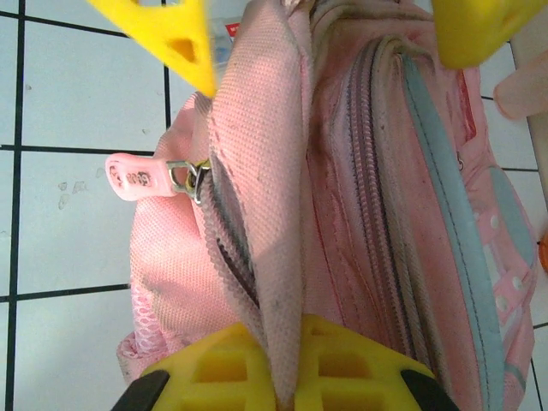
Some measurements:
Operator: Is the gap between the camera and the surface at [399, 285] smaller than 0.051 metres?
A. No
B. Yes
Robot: A.
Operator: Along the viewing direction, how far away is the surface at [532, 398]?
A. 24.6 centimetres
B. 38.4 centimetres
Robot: B.
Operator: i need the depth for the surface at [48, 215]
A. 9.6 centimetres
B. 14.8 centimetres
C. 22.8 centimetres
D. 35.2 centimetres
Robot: C.
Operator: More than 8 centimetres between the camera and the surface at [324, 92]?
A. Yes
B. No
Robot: A.
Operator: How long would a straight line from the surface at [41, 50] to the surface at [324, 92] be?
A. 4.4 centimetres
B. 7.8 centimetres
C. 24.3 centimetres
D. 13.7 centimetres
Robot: C.
